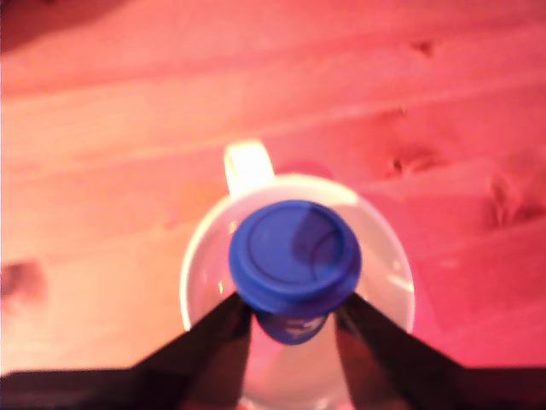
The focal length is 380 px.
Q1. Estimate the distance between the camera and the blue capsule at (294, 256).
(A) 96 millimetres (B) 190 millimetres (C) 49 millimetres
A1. A

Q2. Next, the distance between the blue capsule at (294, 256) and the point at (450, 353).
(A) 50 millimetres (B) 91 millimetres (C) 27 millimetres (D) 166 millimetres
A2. D

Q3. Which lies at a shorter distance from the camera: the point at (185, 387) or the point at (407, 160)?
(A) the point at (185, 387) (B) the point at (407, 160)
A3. A

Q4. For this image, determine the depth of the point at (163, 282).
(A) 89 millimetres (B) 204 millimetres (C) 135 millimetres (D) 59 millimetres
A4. B

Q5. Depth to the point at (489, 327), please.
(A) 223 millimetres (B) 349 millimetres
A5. A

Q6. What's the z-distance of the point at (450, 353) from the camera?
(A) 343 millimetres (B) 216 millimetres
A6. B

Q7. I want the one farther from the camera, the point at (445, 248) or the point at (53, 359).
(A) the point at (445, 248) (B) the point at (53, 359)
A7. A

